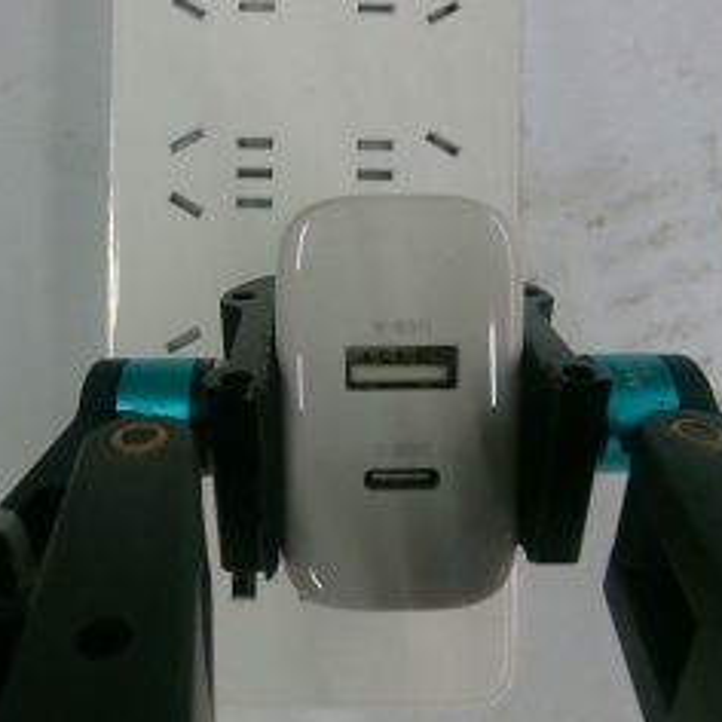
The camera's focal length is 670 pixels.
> Assuming identical actual sizes, which would cover fewer pixels: the power strip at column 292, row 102 or the adapter?
The power strip.
> Taking image rows numbered from the top, is the row of the adapter minus the row of the power strip negative or positive?
Positive.
> Subtracting the camera distance of the power strip from that of the adapter, is the result negative or positive?
Negative.
